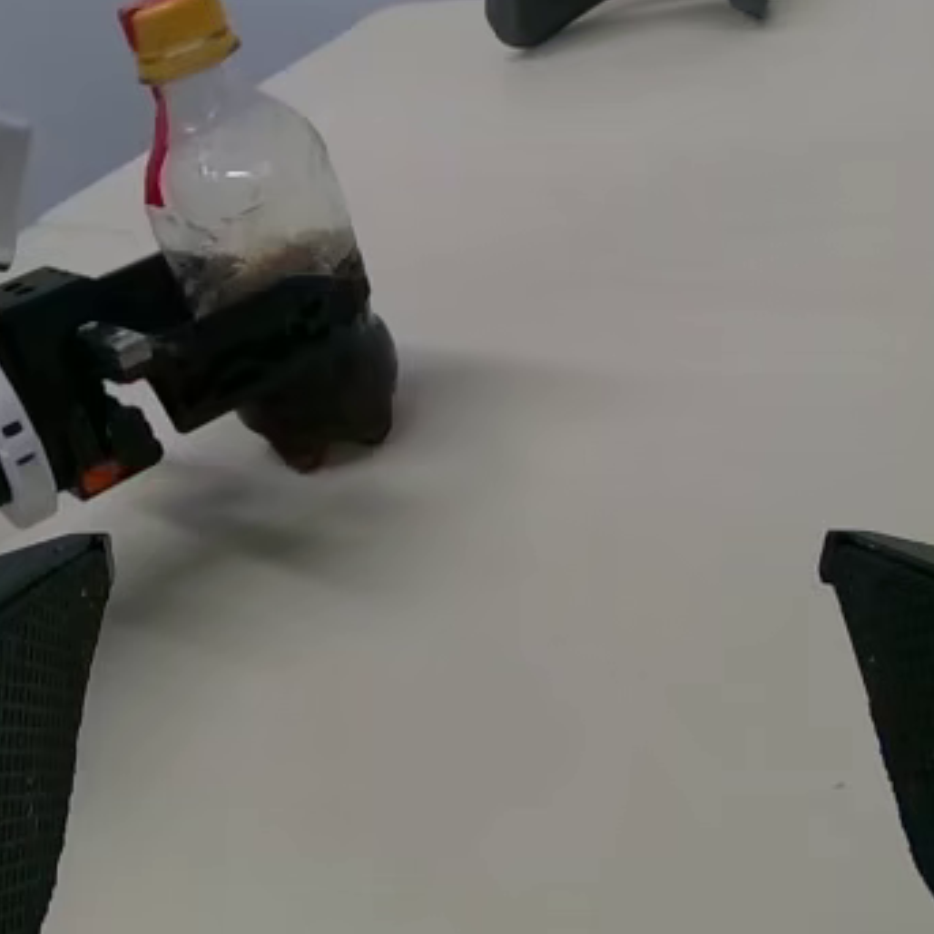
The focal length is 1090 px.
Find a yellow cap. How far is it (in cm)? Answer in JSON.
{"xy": [175, 28], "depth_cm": 29.8}
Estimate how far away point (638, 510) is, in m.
0.298
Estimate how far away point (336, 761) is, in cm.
26.7
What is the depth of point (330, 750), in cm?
27.1
